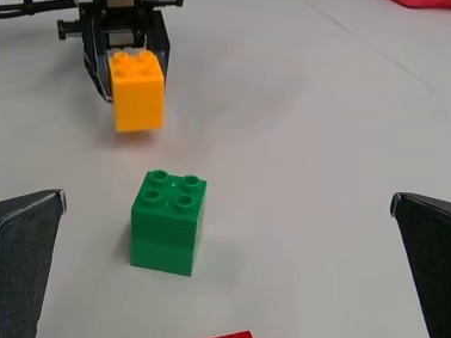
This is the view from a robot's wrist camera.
A gripper closing on the green brick located at x=167, y=209 needs an opening of about 3.2 cm.
Taking its longest dimension, the green brick located at x=167, y=209 measures about 4.6 cm.
